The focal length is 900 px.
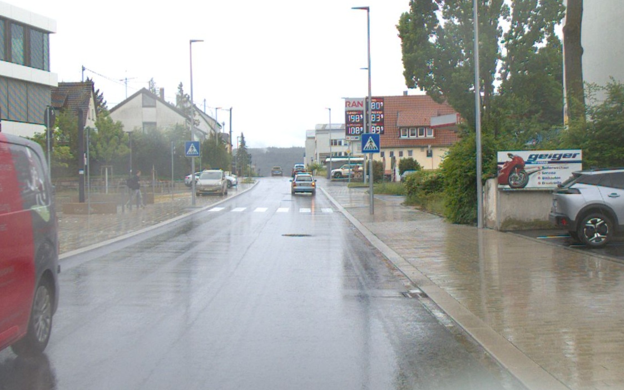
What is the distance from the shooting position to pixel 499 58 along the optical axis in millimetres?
38398

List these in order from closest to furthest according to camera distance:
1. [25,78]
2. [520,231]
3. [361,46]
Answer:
[520,231] < [361,46] < [25,78]

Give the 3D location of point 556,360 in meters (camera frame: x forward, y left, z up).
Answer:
(7.57, -2.07, -1.34)

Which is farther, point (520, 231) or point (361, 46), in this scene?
point (361, 46)

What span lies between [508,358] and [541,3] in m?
31.7

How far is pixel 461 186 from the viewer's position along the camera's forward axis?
27.1 meters

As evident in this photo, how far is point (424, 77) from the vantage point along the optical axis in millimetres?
38637

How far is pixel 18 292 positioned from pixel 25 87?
6722 cm

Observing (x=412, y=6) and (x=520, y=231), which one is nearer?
(x=520, y=231)

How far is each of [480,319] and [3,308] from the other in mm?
5195

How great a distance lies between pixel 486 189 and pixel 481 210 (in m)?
0.62

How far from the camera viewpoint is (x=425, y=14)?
3650cm

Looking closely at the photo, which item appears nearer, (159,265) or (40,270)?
(40,270)

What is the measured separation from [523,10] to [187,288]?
20981 mm

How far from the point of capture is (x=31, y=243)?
7340 millimetres

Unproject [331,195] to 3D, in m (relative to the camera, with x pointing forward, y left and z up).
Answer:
(36.14, -0.79, -0.03)

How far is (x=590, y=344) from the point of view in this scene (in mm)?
8117

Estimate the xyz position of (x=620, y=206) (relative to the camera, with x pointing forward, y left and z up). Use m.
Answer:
(17.99, -6.25, -0.22)

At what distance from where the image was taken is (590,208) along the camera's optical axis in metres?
18.3

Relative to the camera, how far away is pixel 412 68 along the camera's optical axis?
36756 mm

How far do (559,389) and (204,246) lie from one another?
39994mm

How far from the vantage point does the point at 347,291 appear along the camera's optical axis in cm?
3579

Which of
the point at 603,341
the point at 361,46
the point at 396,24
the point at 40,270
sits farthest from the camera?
the point at 396,24
